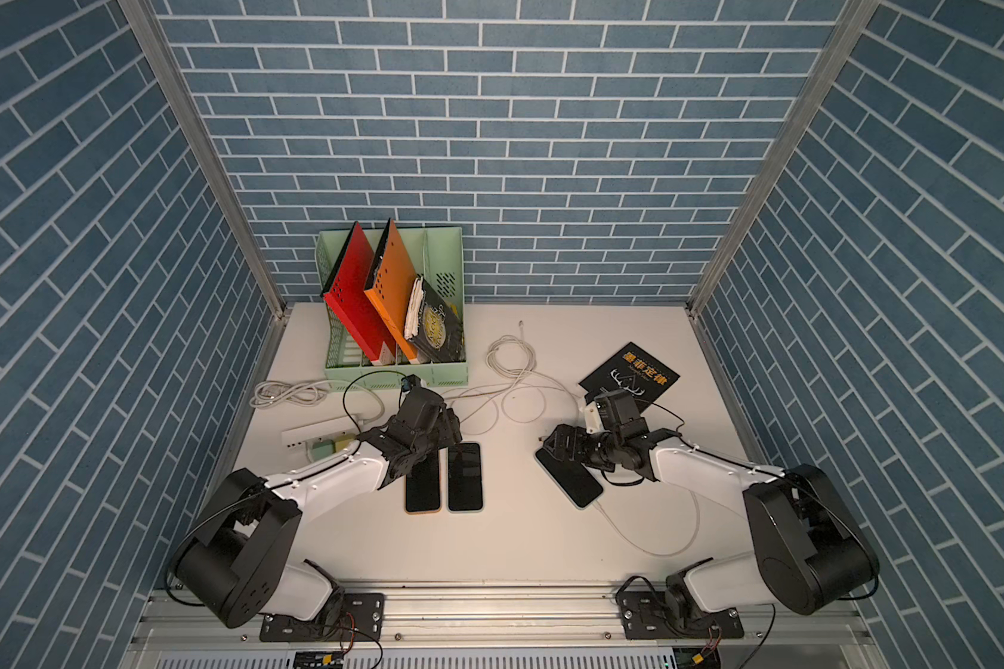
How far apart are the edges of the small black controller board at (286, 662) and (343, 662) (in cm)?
9.1
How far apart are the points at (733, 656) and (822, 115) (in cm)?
98.5
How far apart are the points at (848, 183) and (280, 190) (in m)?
1.124
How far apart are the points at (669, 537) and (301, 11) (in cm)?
115.7
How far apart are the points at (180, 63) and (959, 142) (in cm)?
123.2
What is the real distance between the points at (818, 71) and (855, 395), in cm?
59.2
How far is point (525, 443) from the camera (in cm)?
95.0
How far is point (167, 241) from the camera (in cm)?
81.7
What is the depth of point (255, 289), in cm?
116.2
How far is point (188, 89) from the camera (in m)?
0.829
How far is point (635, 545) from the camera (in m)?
0.841
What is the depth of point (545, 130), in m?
0.892
